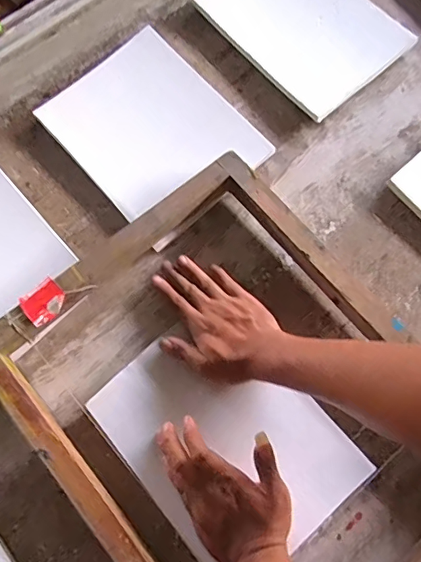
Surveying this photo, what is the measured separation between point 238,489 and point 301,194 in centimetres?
37.7

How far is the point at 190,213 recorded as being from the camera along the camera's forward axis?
0.607 m

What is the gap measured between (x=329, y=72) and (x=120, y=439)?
566 mm

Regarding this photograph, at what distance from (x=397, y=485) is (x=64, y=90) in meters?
0.658

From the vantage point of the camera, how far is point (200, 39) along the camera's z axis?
0.734m

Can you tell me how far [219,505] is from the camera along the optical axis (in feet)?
1.632

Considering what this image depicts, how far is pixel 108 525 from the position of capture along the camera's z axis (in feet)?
1.627

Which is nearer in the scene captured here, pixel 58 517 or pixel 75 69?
pixel 58 517

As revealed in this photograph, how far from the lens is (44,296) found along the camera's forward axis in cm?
56.4

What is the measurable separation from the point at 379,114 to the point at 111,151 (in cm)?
37.9

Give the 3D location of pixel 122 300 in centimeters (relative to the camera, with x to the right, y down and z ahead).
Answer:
(-11.2, 2.4, 61.1)

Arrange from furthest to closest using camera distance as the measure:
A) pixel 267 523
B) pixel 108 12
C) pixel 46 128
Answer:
pixel 108 12 → pixel 46 128 → pixel 267 523

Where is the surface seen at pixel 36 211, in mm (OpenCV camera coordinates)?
(-228, -91, 628)

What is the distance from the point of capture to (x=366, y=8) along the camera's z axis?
729 mm

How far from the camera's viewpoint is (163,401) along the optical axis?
0.568 m

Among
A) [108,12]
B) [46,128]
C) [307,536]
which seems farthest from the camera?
[108,12]

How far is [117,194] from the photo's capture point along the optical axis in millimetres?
641

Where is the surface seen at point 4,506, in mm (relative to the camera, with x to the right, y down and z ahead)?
(-229, 251, 536)

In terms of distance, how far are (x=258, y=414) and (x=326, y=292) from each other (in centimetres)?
16.7

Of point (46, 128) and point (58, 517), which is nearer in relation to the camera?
point (58, 517)

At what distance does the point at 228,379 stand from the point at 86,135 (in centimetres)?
37.7

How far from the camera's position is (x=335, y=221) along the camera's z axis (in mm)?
649

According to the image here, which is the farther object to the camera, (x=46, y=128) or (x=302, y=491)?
(x=46, y=128)
